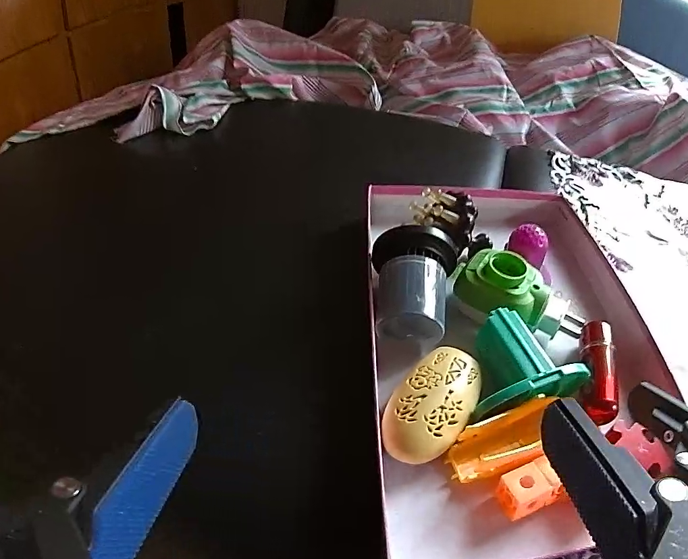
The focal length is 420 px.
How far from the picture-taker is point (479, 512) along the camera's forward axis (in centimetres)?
18.2

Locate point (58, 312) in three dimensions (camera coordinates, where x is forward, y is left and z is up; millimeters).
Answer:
(294, 245, -28)

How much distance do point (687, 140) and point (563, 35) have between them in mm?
455

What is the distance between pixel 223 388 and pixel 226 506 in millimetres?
78

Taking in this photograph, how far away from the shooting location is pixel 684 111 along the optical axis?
0.510 meters

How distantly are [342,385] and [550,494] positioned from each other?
0.139m

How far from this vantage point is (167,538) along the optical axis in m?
0.176

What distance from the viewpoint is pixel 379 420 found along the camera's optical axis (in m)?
0.194

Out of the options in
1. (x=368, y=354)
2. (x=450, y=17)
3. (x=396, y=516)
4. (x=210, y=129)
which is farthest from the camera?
(x=450, y=17)

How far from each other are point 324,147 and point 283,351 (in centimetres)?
30.6

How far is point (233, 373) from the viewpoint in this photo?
0.847 ft

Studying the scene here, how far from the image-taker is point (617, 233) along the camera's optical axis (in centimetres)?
37.1

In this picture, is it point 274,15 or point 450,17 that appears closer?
point 450,17

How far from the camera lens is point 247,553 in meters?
0.173

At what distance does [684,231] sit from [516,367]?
0.383m

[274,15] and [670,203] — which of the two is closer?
[670,203]

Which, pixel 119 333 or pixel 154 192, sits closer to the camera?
pixel 119 333

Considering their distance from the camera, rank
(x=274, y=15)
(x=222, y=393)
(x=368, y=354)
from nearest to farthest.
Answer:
(x=222, y=393) < (x=368, y=354) < (x=274, y=15)

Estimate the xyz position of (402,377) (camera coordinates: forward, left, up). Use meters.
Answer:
(0.247, -0.035, -0.060)

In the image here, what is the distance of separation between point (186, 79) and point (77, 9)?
49.0 cm

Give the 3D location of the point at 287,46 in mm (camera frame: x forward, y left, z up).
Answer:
(698, 113, 441)

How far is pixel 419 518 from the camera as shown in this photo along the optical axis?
7.18 inches

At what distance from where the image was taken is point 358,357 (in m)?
0.268
